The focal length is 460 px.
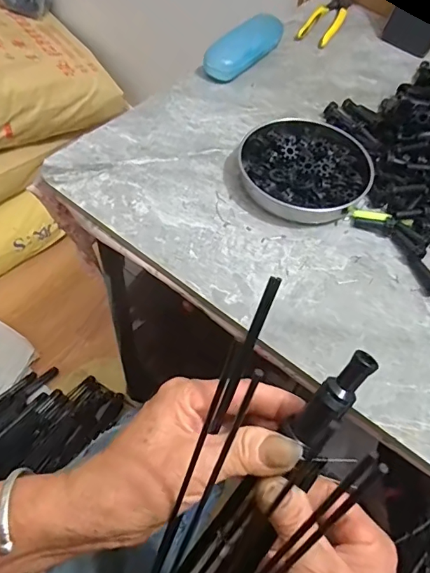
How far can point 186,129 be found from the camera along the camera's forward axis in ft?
1.802

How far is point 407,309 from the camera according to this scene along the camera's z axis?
0.425 metres

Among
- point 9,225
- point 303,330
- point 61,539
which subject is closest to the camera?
point 61,539

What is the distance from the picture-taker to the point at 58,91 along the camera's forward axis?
1153mm

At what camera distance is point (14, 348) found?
1191mm

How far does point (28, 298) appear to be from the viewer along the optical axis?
1.307 metres

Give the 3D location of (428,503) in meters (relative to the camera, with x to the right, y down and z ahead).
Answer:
(0.480, 0.488, 1.037)

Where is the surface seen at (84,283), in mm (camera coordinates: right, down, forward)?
(-376, -7, 1327)

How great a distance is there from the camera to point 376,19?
0.758m

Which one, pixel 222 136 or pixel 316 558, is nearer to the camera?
pixel 316 558

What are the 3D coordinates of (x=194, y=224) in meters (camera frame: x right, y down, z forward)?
(-0.021, -0.062, 0.462)

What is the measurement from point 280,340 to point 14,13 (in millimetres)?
1320

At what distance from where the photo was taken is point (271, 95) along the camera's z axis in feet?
1.989

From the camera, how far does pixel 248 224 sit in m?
0.469

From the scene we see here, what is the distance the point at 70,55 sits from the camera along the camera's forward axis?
48.70 inches

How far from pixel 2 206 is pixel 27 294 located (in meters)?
0.254

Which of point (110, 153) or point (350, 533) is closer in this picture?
point (350, 533)

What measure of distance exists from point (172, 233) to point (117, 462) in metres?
0.259

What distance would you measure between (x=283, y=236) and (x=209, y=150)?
0.482 ft

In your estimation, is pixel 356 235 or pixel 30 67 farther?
pixel 30 67

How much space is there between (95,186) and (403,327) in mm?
334

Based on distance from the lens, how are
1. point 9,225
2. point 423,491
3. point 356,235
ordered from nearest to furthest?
point 356,235 → point 423,491 → point 9,225

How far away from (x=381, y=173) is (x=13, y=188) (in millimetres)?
1007
